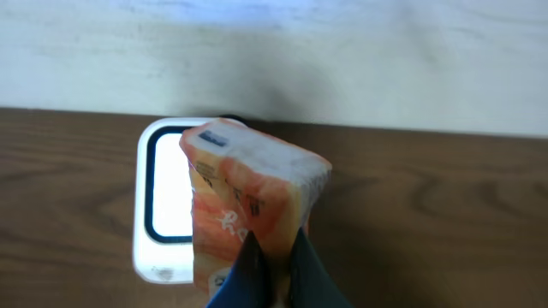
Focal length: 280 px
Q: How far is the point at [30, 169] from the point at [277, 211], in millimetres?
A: 307 mm
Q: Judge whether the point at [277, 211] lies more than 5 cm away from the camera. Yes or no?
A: yes
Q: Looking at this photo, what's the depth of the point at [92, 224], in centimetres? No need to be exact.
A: 25 cm
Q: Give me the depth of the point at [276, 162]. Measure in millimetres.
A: 84 mm
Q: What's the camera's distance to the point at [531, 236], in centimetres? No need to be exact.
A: 31 cm
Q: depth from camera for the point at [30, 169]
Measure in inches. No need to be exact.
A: 11 in
